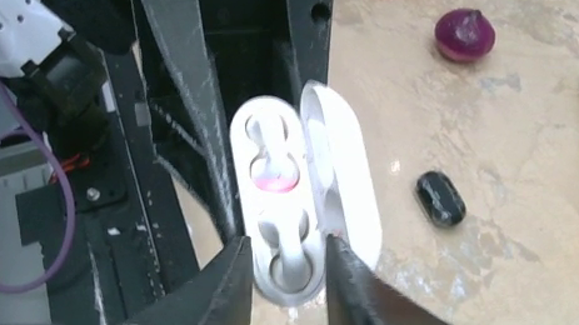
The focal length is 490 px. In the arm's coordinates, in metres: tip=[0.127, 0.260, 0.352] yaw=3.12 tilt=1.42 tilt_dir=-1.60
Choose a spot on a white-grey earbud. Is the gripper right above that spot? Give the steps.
White-grey earbud: at (289, 265)
Spot straight below the gripper: (287, 245)
Gap right in the picture ~ 0.000 m
Gap up in the picture ~ -0.007 m
Picture right, in the arm's axes = (cos(yaw), sin(yaw)) = (cos(3.12), sin(3.12)) = (-1.000, 0.022)
Picture up, in the arm's axes = (-sin(yaw), cos(yaw)) = (-0.022, -1.000)
Move = gap right * picture right + gap up * picture up = 0.000 * (-1.000, 0.022) + (-0.007) * (-0.022, -1.000) = (0.000, 0.007) m
Goal = tip + move = (0.127, 0.260) + (0.000, 0.007) = (0.127, 0.267) m
Distance to move = sqrt(0.000**2 + 0.007**2) = 0.007 m
Lined up (within 0.02 m)? 0.007 < 0.02, so yes
